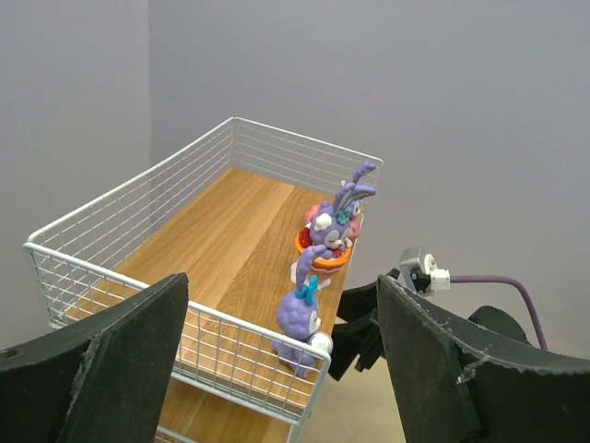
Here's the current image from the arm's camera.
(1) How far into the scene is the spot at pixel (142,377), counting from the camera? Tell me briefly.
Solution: The camera is separated from the spot at pixel (142,377) by 0.104 meters.
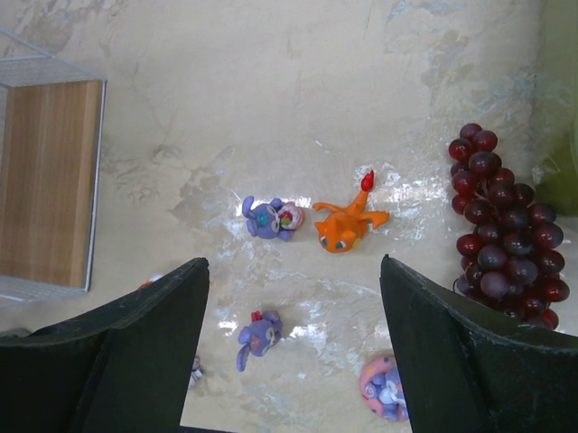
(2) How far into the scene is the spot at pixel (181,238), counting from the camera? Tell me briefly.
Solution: The camera is separated from the spot at pixel (181,238) by 0.445 meters.
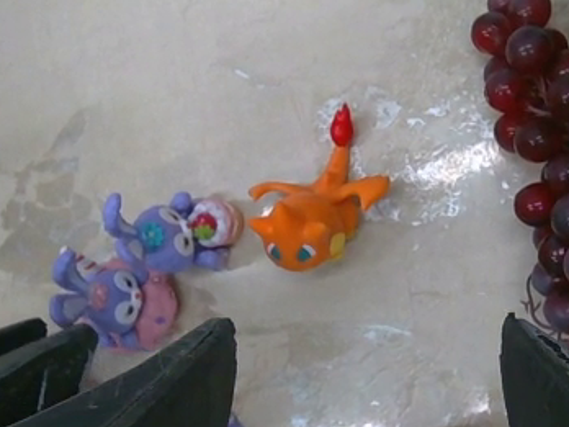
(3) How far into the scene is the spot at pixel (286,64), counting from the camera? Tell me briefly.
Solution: The camera is separated from the spot at pixel (286,64) by 0.370 meters.
